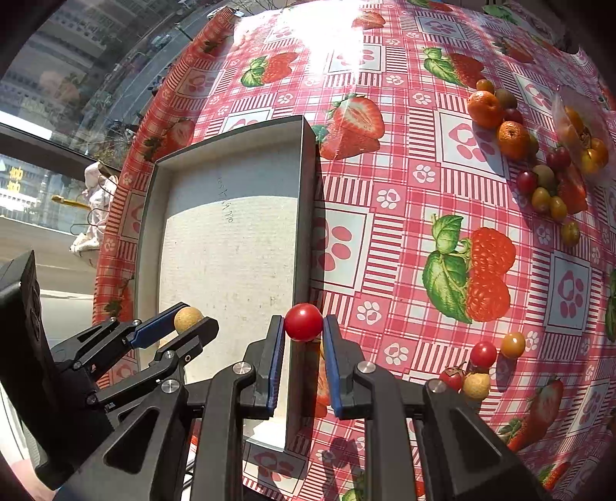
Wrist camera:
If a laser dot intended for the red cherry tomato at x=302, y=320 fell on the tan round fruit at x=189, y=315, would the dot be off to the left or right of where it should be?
left
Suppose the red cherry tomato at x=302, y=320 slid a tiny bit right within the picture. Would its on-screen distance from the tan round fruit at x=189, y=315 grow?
yes
